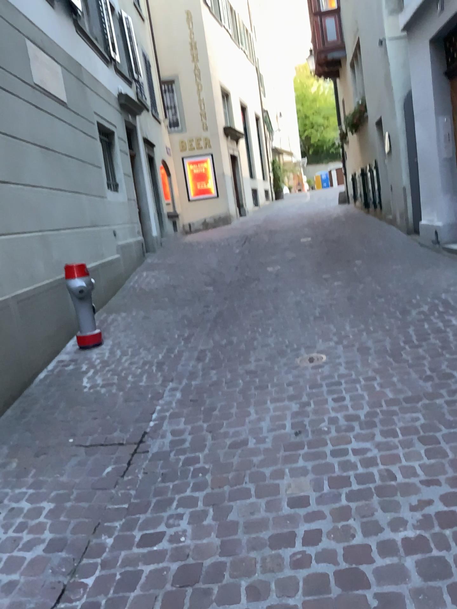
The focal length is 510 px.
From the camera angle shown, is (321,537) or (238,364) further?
(238,364)

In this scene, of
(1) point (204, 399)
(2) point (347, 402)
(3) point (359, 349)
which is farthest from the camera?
(3) point (359, 349)

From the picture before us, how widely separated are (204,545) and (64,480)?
94 cm

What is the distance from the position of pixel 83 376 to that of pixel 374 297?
2548 millimetres

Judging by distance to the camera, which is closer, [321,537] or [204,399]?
[321,537]

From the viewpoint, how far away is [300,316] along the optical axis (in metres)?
4.52

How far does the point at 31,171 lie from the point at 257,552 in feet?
13.0

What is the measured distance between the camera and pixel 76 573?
6.17 feet

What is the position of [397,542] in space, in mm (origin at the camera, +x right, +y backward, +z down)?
(569, -1706, 819)

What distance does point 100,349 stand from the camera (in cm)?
446

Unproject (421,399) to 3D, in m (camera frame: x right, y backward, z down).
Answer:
(1.01, -2.64, 0.53)

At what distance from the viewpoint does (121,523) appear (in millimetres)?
2143

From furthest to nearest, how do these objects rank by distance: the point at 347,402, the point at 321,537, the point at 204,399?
1. the point at 204,399
2. the point at 347,402
3. the point at 321,537

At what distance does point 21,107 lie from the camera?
4.58 metres

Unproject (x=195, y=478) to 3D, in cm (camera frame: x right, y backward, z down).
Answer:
(-15, -235, 83)

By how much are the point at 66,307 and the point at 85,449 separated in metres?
2.29

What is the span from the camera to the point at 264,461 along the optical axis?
2.35m

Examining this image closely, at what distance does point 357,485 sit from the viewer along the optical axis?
6.71ft

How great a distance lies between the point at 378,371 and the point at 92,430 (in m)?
1.76

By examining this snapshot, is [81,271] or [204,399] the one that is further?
[81,271]

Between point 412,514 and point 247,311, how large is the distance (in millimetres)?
3127

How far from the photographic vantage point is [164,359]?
4.04 meters

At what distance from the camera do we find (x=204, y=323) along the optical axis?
15.4 feet
